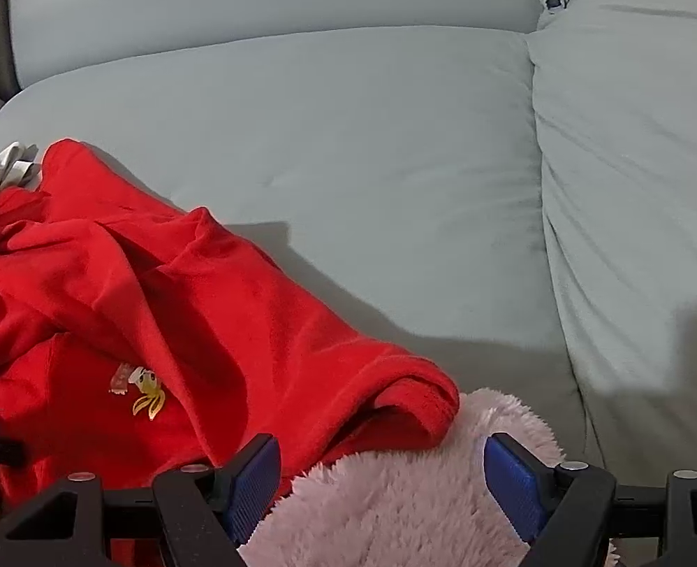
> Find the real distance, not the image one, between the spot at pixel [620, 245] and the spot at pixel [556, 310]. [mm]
67 mm
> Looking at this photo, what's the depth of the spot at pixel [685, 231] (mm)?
301 mm
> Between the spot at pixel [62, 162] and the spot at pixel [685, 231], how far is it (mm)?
604 mm
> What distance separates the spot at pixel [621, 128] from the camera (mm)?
376 mm
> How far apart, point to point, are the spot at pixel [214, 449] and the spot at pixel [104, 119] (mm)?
488 mm
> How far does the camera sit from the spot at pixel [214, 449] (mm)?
251 mm
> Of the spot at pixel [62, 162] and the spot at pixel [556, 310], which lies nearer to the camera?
the spot at pixel [556, 310]
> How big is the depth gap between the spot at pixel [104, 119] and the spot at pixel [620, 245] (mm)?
241 mm
